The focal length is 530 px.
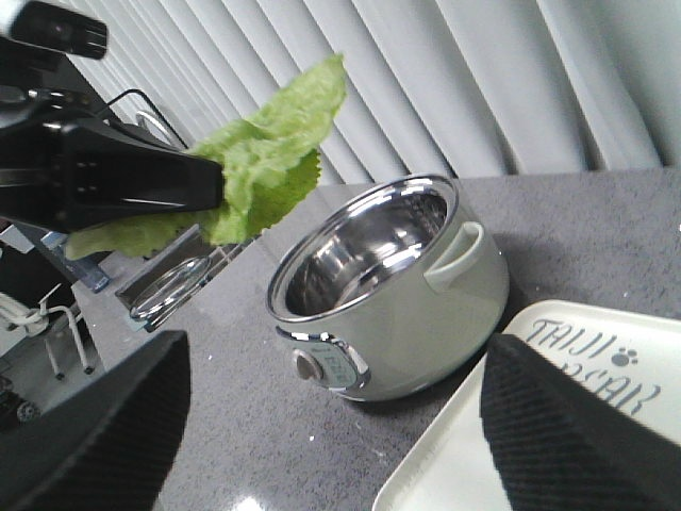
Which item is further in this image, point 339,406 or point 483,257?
point 339,406

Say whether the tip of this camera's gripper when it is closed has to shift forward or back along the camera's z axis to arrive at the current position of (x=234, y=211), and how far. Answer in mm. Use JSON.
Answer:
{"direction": "forward", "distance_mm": 142}

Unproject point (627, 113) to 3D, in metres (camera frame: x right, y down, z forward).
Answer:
(0.318, -0.140, 0.589)

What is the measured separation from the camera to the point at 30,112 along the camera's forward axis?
25.2cm

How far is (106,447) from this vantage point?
0.256 ft

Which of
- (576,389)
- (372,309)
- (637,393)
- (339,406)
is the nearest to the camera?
(576,389)

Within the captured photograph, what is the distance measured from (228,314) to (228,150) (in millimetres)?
733

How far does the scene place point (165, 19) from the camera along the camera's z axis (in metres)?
1.211

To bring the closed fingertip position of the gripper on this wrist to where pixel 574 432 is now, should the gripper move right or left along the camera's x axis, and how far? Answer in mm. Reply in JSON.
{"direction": "right", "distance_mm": 35}

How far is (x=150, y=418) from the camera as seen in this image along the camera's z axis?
0.311ft

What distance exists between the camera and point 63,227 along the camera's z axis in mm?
253

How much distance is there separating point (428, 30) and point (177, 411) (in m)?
0.719

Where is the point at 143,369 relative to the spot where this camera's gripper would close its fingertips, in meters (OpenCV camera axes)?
(-0.035, -0.007, -0.026)

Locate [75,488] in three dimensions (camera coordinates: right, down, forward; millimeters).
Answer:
(-34, 32, 68)

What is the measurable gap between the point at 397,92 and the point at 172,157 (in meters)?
0.655

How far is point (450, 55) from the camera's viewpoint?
0.737 m

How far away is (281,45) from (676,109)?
25.98 inches

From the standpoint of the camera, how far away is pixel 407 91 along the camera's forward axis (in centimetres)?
80.6

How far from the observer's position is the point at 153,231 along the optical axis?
0.880 ft

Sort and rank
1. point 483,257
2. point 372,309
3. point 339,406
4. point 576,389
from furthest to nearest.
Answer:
point 339,406, point 483,257, point 372,309, point 576,389

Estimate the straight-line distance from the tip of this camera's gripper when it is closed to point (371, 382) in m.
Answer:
0.392

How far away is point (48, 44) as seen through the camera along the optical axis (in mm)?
283

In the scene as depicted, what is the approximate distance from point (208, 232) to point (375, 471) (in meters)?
0.315

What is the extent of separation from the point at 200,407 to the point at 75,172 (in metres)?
0.574

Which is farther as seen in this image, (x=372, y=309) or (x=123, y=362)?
(x=372, y=309)

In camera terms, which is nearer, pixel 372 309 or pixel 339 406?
pixel 372 309

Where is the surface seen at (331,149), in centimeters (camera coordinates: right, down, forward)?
(-1.9, -19.8, 115.1)
